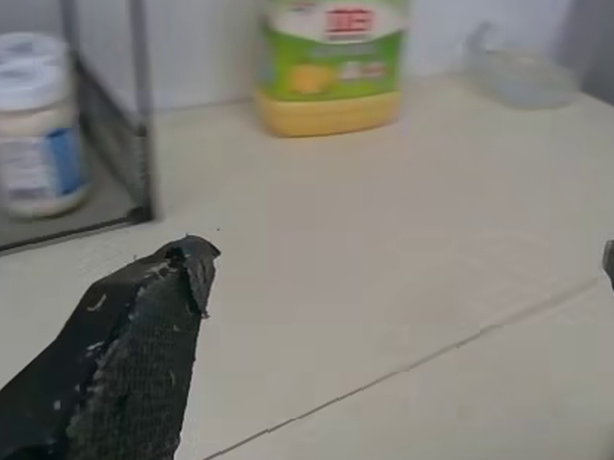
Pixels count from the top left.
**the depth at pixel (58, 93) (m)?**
0.407 metres

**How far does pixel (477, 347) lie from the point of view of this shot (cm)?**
36.6 centimetres

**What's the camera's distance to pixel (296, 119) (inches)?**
23.0 inches

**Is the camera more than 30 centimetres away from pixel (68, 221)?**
yes

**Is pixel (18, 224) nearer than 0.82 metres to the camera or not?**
yes

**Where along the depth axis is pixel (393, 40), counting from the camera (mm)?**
575 millimetres

